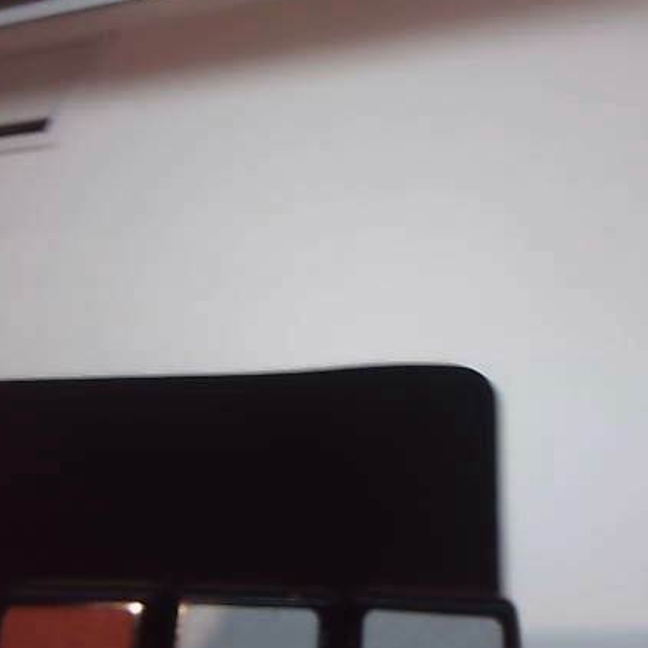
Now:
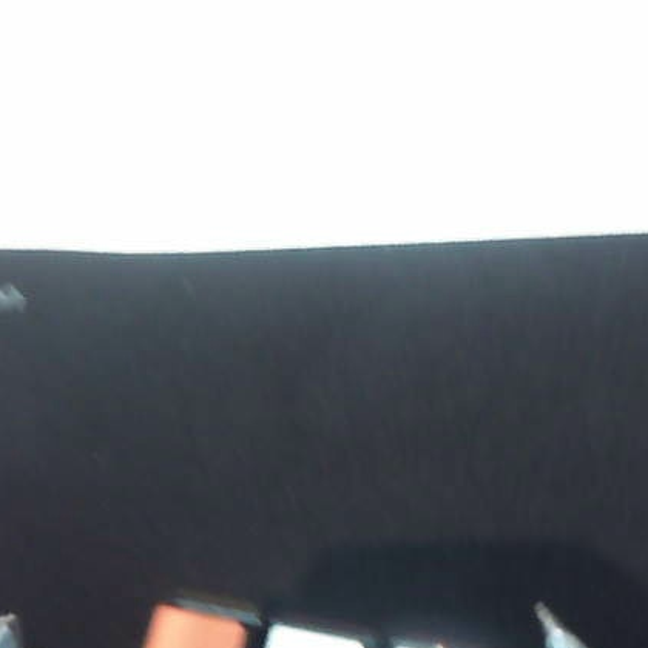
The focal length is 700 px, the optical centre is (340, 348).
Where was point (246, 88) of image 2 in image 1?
[20, 243]
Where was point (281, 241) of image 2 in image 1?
[1, 367]
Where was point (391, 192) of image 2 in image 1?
[84, 330]
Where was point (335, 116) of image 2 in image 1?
[69, 268]
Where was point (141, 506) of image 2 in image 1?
out of view
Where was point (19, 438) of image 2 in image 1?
out of view
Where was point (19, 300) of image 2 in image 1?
out of view
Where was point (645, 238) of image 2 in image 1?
[222, 372]
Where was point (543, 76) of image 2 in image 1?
[211, 241]
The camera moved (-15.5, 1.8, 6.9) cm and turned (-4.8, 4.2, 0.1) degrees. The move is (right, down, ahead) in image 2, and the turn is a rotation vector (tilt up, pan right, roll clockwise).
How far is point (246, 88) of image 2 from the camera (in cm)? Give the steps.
Same point in image 1: (20, 243)
Lens distortion: small
Corrected for the turn = (20, 243) rotated by (4.8, -4.2, -0.1) degrees = (-51, 178)
Disparity in x = -51 - 246 = -297 px
Pixels from centre = -51 - 340 = -391 px
Depth = (focal length * move right - pixels from centre * move ahead) / disparity = (700 * (-15.5) - (-391) * 6.9) / (-297) = (-10850 - (-2697.9)) / (-297) = -8152.1 / (-297) = 27.4 cm
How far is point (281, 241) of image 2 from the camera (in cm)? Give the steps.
Same point in image 1: (1, 367)
Lens distortion: small
Corrected for the turn = (1, 367) rotated by (4.8, -4.2, -0.1) degrees = (-65, 309)
Disparity in x = -65 - 281 = -346 px
Pixels from centre = -65 - 340 = -405 px
Depth = (focal length * move right - pixels from centre * move ahead) / disparity = (700 * (-15.5) - (-405) * 6.9) / (-346) = (-10850 - (-2794.5)) / (-346) = -8055.5 / (-346) = 23.3 cm
